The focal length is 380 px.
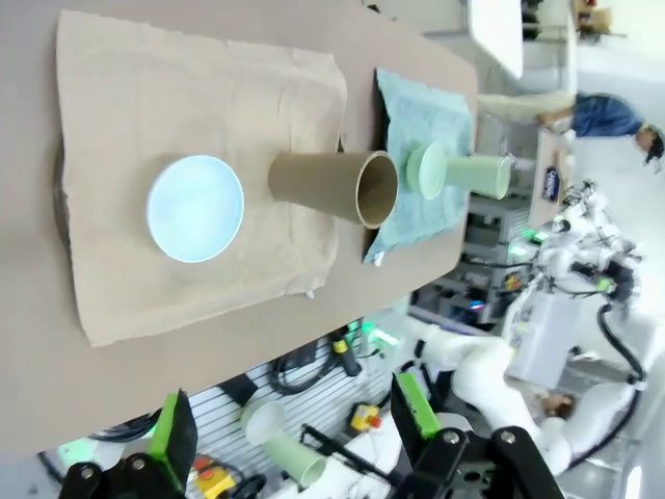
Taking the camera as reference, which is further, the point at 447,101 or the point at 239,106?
the point at 447,101

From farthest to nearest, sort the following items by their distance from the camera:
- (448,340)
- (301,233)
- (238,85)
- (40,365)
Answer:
(448,340)
(301,233)
(238,85)
(40,365)

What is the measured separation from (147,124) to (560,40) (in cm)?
392.3

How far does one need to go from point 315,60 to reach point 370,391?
3.388 ft

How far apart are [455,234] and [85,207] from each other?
37.08 inches

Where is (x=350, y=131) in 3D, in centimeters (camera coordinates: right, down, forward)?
(4.5, -21.2, 61.2)

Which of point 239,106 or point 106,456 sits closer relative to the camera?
point 239,106

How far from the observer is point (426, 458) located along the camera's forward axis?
0.088 meters

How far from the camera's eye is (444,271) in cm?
104.6

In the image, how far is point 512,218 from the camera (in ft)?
7.092

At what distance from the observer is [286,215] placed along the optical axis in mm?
544

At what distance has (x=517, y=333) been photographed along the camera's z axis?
2.248 m

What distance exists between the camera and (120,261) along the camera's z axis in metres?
0.371

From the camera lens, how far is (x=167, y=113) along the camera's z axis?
1.233 feet

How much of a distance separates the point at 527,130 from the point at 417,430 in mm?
4647

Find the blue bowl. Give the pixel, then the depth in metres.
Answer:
[194,209], 0.393 metres

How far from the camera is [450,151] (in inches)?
34.80

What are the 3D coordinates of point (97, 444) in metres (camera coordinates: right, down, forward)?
(-0.380, 0.313, 0.499)
